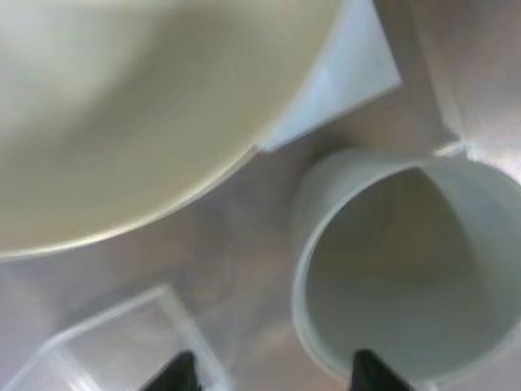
Quick check: fingertips to the white cup, along the approach axis, how far? Measure in m. Format: JSON
Answer:
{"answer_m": 0.106}
Which way should the end effector shift to line up with the white cup, left or right? Format: JSON
Answer:
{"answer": "right"}
